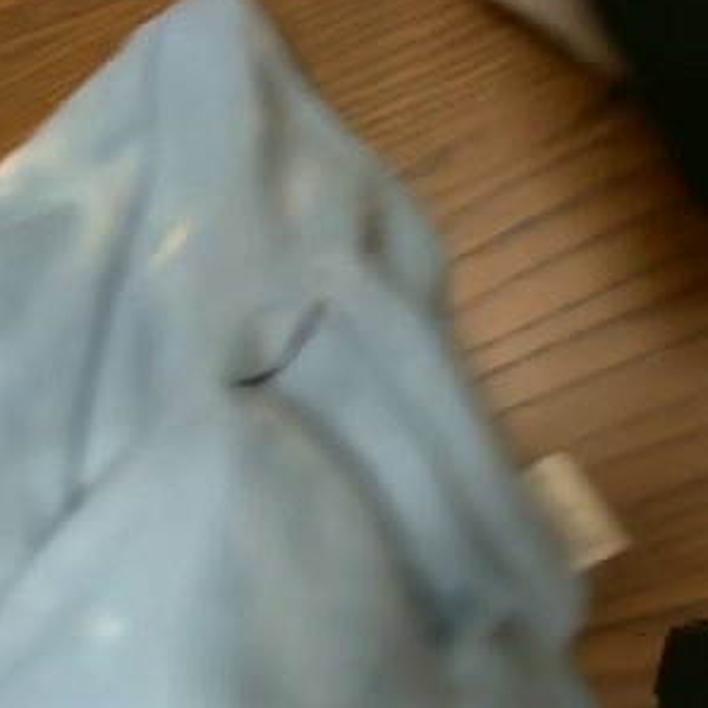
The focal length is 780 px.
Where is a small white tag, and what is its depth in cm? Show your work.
Location: (568, 510)
Edge pixels: (547, 454), (606, 561)
Size in pixels = √((606 − 547)² + (561 − 454)²) = 122 px
True size ≈ 2.8 cm
Depth = focal length × true size / size in pixels = 780 × 2.8 / 122 = 17.9 cm
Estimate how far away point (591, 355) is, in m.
0.18
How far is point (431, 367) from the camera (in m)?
0.17
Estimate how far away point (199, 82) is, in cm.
18.9
